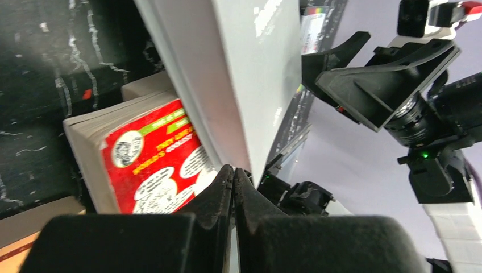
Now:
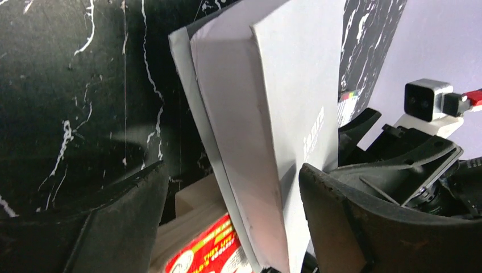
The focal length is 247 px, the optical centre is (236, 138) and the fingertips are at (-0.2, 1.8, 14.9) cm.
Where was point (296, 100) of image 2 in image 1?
out of view
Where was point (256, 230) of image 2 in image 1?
[213, 121]
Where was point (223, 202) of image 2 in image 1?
[174, 90]
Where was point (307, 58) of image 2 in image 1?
out of view
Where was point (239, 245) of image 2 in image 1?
[198, 144]
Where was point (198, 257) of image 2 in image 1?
[148, 144]
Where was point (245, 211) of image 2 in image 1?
[200, 102]
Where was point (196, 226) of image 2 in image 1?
[143, 108]
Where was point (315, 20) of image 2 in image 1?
out of view
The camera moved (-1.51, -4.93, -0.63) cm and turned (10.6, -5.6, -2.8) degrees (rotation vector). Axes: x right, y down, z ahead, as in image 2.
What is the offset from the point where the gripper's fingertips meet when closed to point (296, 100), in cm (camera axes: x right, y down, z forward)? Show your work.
Match in image 1: out of view, so can't triangulate
Depth ~ 13.1 cm
Right of the camera = (x - centre x) * depth / focal length = (296 - 236) * 13.1 / 247 = 3.2 cm
Down from the camera = (y - centre y) * depth / focal length = (100 - 138) * 13.1 / 247 = -2.0 cm
From the fingertips = (right, down, depth) - fingertips = (3.2, -2.0, 13.1) - (-0.2, 1.8, 14.9) = (3.4, -3.8, -1.8) cm
Is that point where the fingertips would close? no
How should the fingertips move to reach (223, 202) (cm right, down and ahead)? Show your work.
Match in image 1: (174, 90)
Lens distortion: small
Corrected for the turn = (174, 90) rotated by (-10.6, 5.6, 2.8) degrees = (201, 134)
Shift in y = 134 - 202 = -68 px
Pixels from centre = 134 - 138 = -4 px
Depth = (focal length * move down - pixels from centre * move ahead) / shift = (247 * (-4.93) - (-4) * (-0.63)) / (-68) = (-1217.71 - 2.52) / (-68) = -1220.23 / (-68) = 17.9 cm
Right of the camera = (x - centre x) * depth / focal length = (223 - 236) * 17.9 / 247 = -0.9 cm
Down from the camera = (y - centre y) * depth / focal length = (202 - 138) * 17.9 / 247 = 4.6 cm
From the fingertips = (right, down, depth) - fingertips = (-0.9, 4.6, 17.9) - (-0.2, 1.8, 14.9) = (-0.7, 2.8, 3.0) cm
Is that point where the fingertips would close? no
